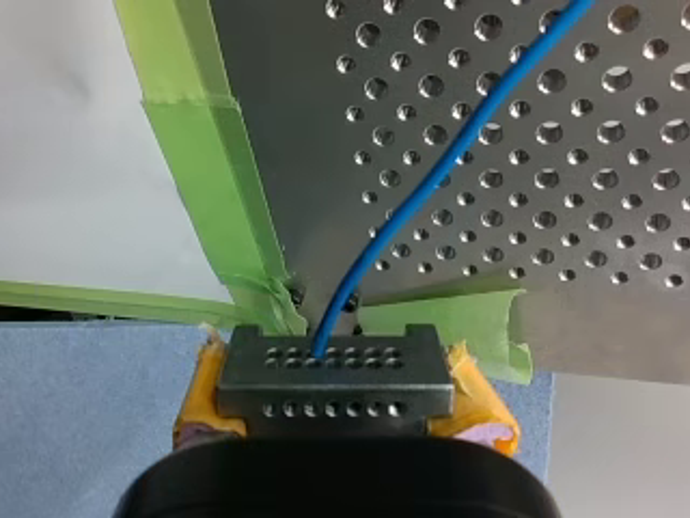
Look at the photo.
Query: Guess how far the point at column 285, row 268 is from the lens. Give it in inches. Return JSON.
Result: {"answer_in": 12.9}
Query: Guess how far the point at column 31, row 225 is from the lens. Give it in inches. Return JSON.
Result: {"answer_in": 14.3}
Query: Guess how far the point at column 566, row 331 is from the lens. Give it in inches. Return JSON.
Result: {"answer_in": 12.1}
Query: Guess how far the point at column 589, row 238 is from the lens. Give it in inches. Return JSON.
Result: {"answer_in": 10.5}
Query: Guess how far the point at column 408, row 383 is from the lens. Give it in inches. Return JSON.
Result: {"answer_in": 4.4}
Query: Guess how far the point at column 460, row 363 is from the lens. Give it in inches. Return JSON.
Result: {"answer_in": 4.8}
